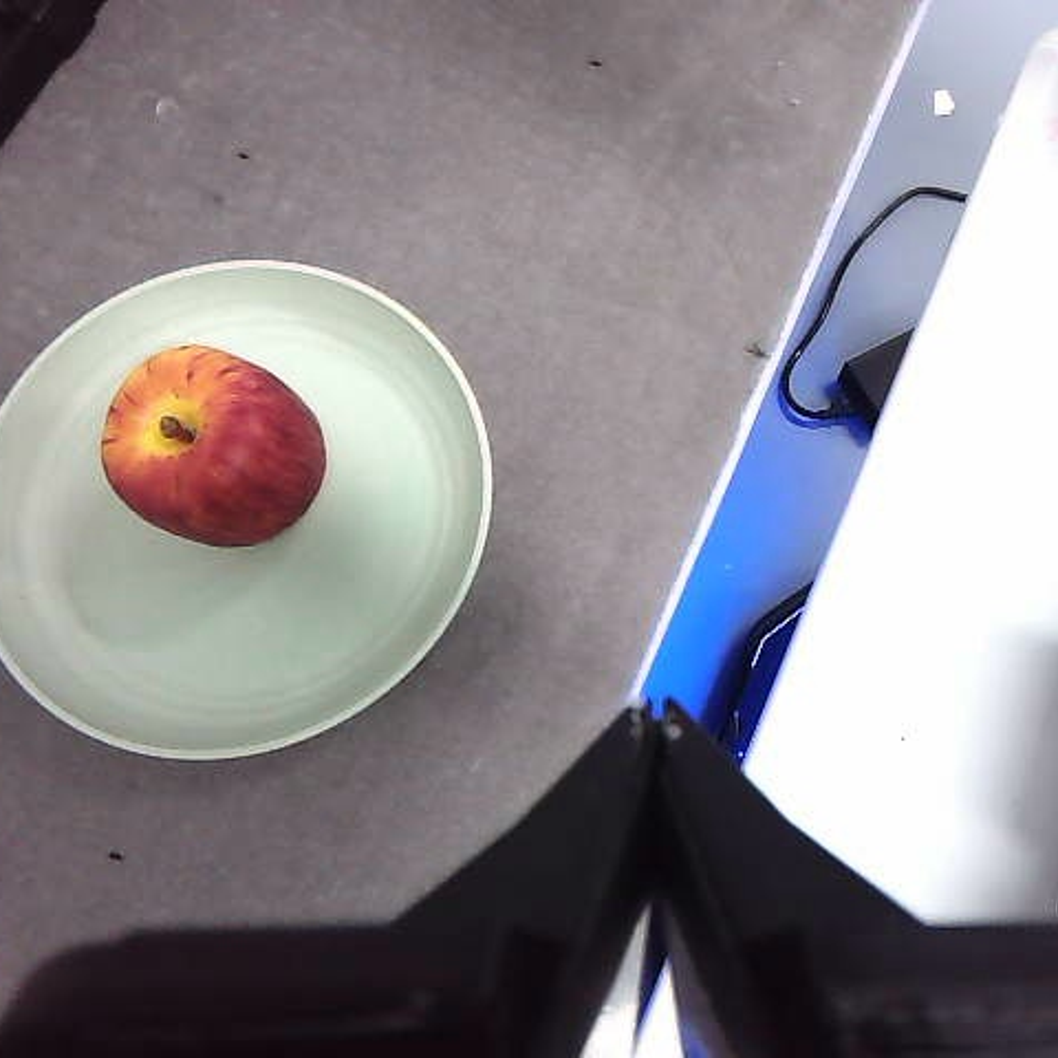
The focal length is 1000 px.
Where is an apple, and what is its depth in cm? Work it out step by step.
Pixel: (214, 448)
Opposite edges: (172, 531), (255, 366)
Apparent span = √((255 - 172)² + (531 - 366)²) = 185 px
Real span ≈ 6.7 cm
Distance = focal length × real span / apparent span = 1000 × 6.7 / 185 = 36.2 cm
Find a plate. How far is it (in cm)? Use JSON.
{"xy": [331, 598], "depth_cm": 39.8}
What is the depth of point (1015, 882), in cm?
37.2
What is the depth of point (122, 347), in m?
0.413
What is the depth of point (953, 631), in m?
0.396
